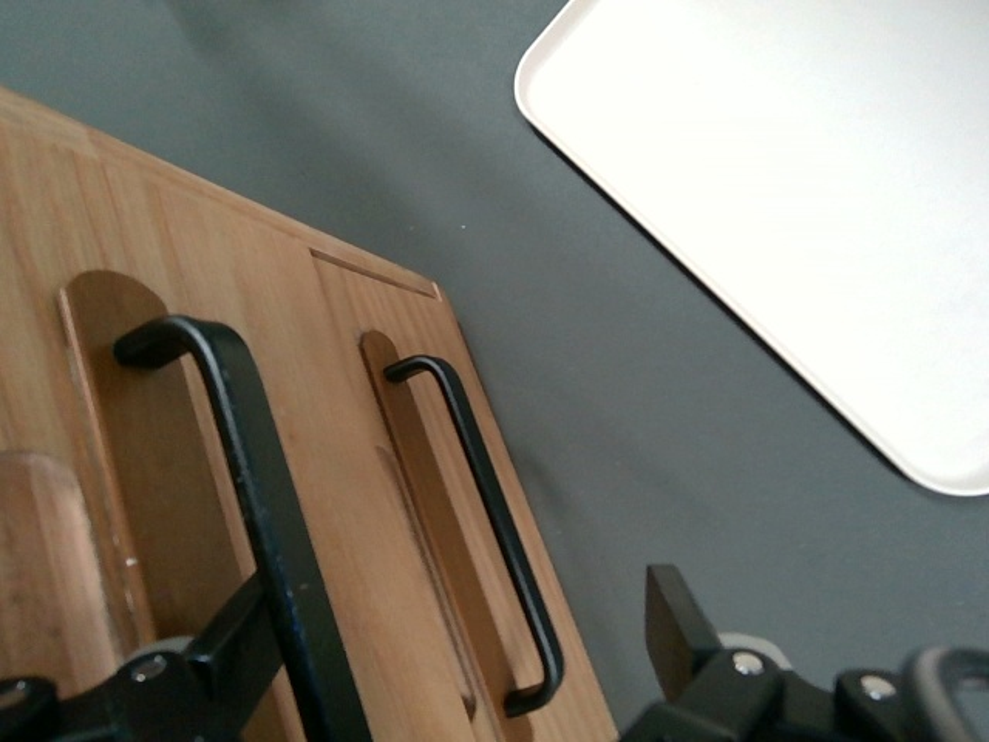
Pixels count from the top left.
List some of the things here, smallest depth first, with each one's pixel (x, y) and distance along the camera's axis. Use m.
1. wooden box with handles: [122, 532], 0.143 m
2. white tray: [821, 167], 0.347 m

